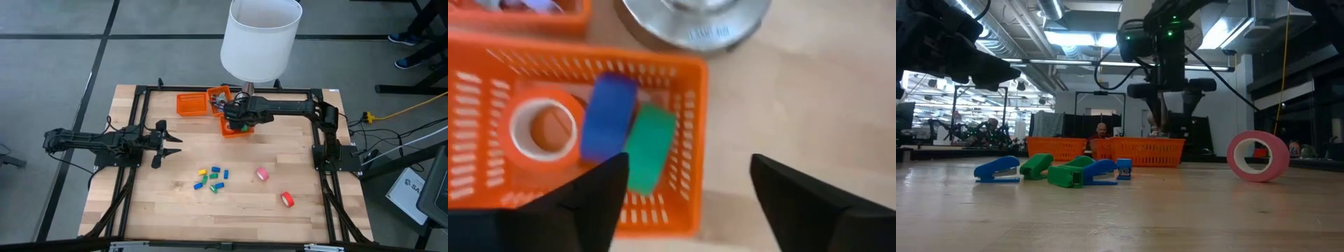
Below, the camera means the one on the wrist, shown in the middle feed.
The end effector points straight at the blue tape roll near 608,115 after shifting 4.6 centimeters left and 1.6 centimeters up.
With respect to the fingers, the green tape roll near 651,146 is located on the left.
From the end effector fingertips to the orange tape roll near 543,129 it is 13.5 centimeters.
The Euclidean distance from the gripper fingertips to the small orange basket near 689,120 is 5.5 centimeters.
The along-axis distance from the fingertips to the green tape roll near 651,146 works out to 2.4 centimeters.
